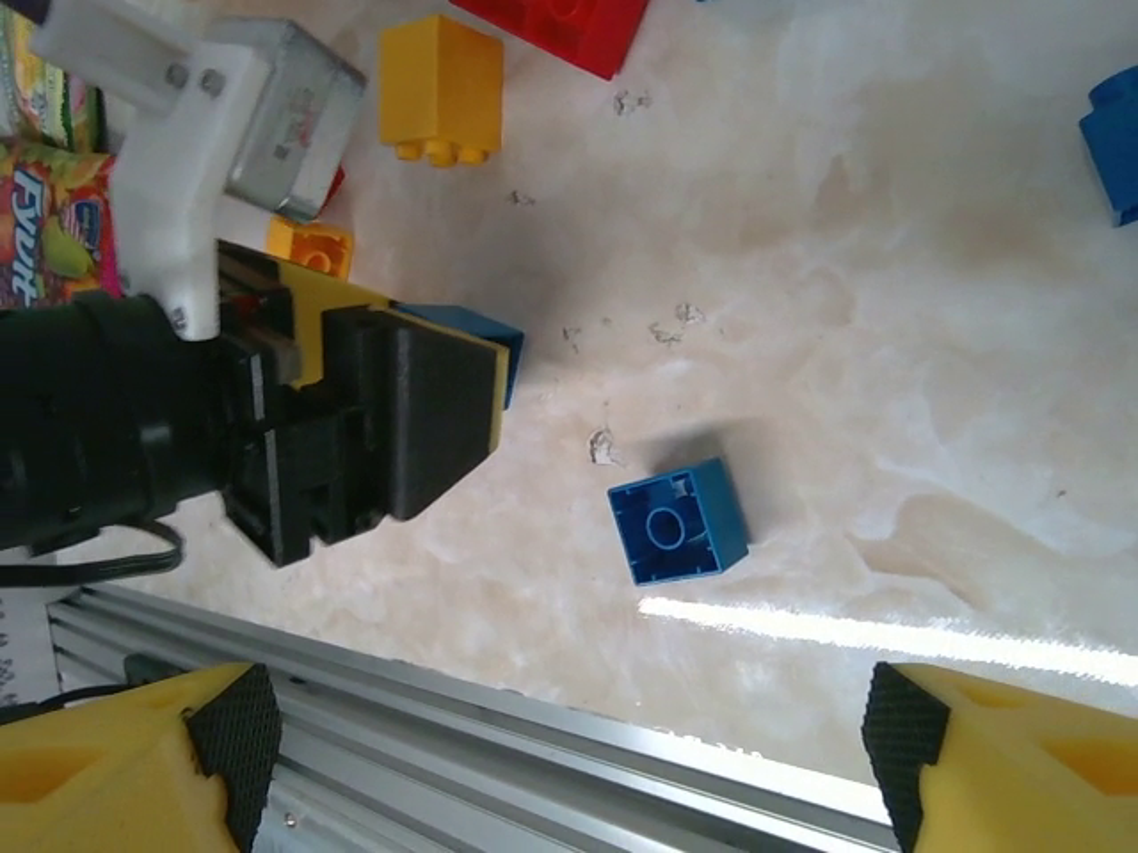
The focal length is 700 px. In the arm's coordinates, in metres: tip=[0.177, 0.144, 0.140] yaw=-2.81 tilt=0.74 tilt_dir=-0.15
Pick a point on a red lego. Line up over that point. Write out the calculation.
Red lego: at (591, 34)
Going straight down, the gripper lands at: (866, 510)
Gap right in the picture ~ -0.077 m
Gap up in the picture ~ 0.138 m
Picture right, in the arm's axes = (cos(yaw), sin(yaw)) = (cos(-2.81), sin(-2.81)) = (-0.946, -0.326)
Picture up, in the arm's axes = (-sin(yaw), cos(yaw)) = (0.326, -0.946)
Move = gap right * picture right + gap up * picture up = -0.077 * (-0.946, -0.326) + 0.138 * (0.326, -0.946) = (0.118, -0.105) m
New position = tip + move = (0.177, 0.144) + (0.118, -0.105) = (0.295, 0.039) m
Distance to move = sqrt(0.118**2 + (-0.105)**2) = 0.158 m
Already lined up (within 0.02 m)? 0.158 >= 0.02, so no
